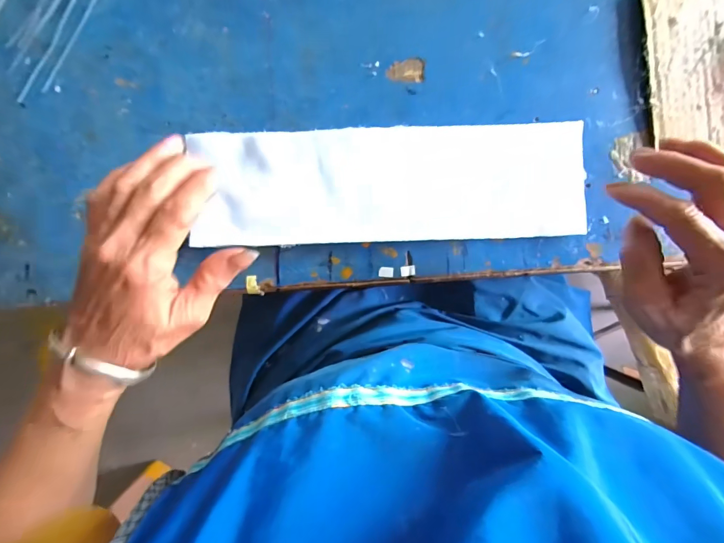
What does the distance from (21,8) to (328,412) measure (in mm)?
392

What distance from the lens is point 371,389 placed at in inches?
8.26

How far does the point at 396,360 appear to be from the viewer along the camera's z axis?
0.23m

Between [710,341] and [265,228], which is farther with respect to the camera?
[265,228]

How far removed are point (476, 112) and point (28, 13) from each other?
371 millimetres

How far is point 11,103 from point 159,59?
0.13 meters

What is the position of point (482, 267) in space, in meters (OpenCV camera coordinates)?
(0.104, -0.004, 0.308)

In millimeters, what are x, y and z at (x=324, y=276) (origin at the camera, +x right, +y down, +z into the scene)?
(-33, 4, 308)

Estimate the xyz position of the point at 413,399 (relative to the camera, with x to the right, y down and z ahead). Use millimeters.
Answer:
(30, 75, 209)

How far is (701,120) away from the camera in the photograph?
296mm

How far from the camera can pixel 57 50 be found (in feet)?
0.95

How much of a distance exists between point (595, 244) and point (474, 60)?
0.19m

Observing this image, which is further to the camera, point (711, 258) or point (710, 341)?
point (710, 341)

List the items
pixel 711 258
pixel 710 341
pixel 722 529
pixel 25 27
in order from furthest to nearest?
1. pixel 25 27
2. pixel 710 341
3. pixel 711 258
4. pixel 722 529

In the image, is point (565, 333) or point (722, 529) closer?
point (722, 529)

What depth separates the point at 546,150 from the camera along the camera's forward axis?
0.30 metres

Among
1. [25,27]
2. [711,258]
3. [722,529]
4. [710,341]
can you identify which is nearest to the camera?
[722,529]

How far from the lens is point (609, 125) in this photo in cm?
30.3

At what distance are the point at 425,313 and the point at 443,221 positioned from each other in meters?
0.11

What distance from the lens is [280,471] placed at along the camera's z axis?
0.17 meters

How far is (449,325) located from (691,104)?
27.4 centimetres

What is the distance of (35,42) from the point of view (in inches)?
11.35

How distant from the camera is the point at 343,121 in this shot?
29.9cm
